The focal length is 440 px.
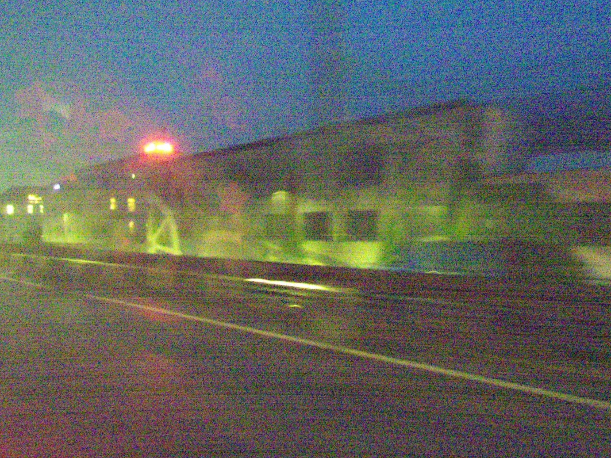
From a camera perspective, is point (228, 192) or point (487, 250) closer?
point (487, 250)

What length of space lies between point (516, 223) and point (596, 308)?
91.0 ft

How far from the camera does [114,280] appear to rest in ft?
34.9

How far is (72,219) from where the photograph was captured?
237ft

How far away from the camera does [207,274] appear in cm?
808

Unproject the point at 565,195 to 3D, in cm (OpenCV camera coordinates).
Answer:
(1563, -201, 2864)

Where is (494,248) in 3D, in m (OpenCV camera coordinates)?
(11.25, 1.10, 28.09)

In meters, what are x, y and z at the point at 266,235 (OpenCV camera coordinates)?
(-4.07, 0.65, 44.48)

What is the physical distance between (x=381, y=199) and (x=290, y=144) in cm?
1080

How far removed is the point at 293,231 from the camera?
42247mm

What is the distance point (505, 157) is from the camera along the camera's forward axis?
3422cm

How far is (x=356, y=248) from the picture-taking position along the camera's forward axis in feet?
125

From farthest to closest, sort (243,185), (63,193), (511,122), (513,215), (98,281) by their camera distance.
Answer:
1. (63,193)
2. (243,185)
3. (511,122)
4. (513,215)
5. (98,281)

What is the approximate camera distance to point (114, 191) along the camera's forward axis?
238 feet

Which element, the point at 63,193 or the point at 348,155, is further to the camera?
the point at 63,193

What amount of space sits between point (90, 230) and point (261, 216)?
38347 mm

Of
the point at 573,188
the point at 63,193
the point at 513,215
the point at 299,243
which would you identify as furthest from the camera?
the point at 63,193

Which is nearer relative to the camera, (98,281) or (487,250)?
(98,281)

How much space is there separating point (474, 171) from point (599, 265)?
352 inches

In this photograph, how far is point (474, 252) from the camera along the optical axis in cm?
2889

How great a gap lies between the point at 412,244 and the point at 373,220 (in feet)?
20.1

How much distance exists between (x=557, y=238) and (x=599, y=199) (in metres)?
3.08

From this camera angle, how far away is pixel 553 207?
29.1 m
